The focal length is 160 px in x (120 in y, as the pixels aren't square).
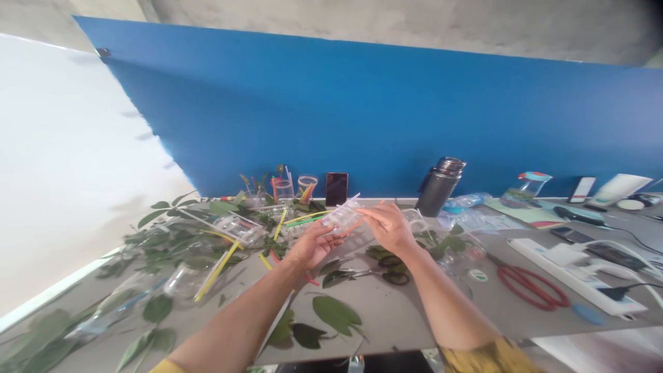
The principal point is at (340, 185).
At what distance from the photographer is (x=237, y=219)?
1.399 ft

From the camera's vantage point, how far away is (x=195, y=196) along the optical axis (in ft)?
1.94

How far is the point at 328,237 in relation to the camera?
395 mm

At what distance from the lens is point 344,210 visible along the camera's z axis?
0.38 m

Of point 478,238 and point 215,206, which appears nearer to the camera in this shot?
point 215,206

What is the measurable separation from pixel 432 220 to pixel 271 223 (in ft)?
1.75

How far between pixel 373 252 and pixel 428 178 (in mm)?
350

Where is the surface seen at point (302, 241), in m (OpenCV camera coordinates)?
(-0.074, 0.145, 0.318)

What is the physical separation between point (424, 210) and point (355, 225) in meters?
0.33

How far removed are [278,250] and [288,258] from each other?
0.12 meters

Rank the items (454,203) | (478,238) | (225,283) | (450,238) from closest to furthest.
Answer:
(225,283), (450,238), (478,238), (454,203)

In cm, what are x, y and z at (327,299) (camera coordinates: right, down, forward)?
(-2.4, 27.4, 29.6)

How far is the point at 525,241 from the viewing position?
1.476ft

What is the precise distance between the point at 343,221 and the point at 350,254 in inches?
4.97

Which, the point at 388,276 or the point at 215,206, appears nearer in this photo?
the point at 388,276

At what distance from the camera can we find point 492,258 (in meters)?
0.41

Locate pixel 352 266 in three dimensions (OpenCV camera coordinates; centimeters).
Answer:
(2.6, 24.2, 36.6)

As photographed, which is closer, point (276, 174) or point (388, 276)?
point (388, 276)

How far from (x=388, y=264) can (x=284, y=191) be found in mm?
447

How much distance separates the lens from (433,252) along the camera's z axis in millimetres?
405

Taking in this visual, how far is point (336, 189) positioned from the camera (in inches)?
30.40

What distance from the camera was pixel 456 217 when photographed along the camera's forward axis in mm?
547

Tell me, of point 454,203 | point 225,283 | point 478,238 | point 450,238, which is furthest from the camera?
point 454,203
